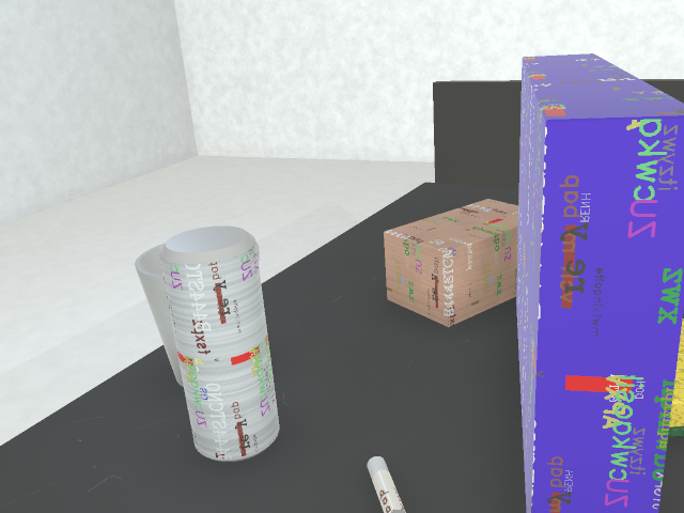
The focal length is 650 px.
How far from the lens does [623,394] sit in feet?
0.841

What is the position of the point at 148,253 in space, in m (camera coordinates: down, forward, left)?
(-0.002, 0.474, 0.140)

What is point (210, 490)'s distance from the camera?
369 mm

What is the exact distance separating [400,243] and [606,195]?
1.067 feet

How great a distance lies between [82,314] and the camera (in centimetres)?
215.7

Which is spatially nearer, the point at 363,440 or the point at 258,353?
the point at 258,353

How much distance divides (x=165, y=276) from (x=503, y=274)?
309mm

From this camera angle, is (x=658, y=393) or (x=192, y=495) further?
(x=192, y=495)

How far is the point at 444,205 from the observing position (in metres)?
0.856

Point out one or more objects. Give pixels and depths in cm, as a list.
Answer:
- battery [385,485]: 34.5 cm
- box [454,262]: 51.5 cm
- can [221,340]: 35.8 cm

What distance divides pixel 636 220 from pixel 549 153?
0.132 ft

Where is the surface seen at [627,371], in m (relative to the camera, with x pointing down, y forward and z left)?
(0.045, 0.252, -0.113)

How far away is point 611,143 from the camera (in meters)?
0.224

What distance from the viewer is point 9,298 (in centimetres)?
233.8

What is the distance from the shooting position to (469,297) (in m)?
0.536

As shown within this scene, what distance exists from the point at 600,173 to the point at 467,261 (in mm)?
298

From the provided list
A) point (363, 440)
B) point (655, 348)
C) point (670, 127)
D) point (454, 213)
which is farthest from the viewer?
point (454, 213)

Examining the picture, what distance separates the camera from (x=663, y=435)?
0.259 meters
